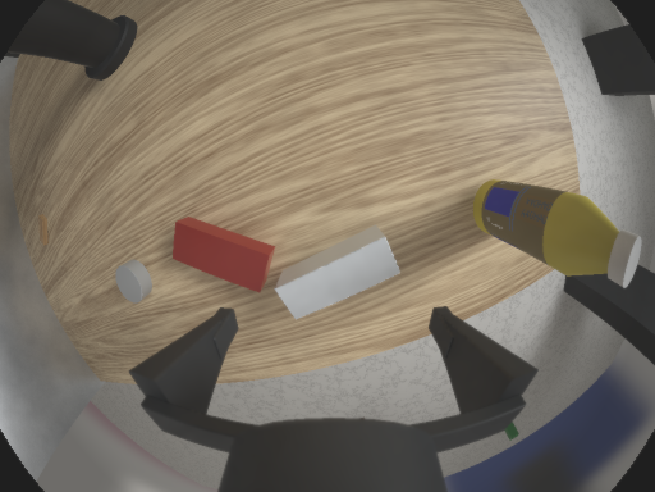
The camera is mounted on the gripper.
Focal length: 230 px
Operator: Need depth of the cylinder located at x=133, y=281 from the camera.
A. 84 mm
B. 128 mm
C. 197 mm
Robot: C
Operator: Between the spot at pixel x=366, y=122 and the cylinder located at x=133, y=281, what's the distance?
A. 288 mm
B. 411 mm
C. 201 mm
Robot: A
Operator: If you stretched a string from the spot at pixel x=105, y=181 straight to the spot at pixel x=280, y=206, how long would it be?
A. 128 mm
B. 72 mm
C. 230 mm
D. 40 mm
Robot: C
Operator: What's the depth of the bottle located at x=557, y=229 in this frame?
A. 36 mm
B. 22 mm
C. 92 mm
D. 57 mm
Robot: C
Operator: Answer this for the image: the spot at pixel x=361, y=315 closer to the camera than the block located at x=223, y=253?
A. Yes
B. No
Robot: B
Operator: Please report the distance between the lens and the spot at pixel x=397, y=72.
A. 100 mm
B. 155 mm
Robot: B
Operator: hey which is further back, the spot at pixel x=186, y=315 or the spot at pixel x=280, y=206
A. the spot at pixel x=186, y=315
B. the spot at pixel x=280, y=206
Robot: A
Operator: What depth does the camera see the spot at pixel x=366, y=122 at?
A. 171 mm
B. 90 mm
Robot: A
